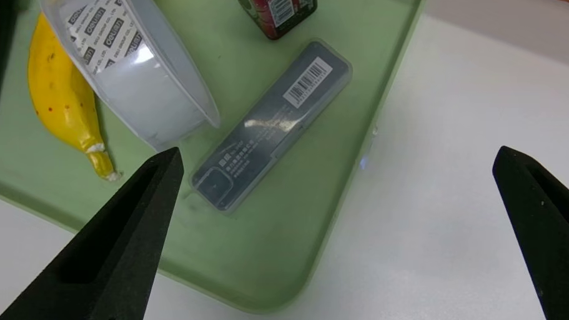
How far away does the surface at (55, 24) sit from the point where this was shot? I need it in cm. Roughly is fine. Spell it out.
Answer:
nineteen centimetres
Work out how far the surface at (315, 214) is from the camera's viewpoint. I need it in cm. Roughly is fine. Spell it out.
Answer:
twenty-six centimetres
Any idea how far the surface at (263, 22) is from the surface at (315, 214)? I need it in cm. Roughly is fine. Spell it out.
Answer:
thirteen centimetres
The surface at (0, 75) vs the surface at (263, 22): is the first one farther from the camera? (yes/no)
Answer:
yes
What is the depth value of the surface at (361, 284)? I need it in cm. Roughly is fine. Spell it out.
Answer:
twenty-five centimetres
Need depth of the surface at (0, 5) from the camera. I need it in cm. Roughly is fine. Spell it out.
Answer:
twenty-eight centimetres
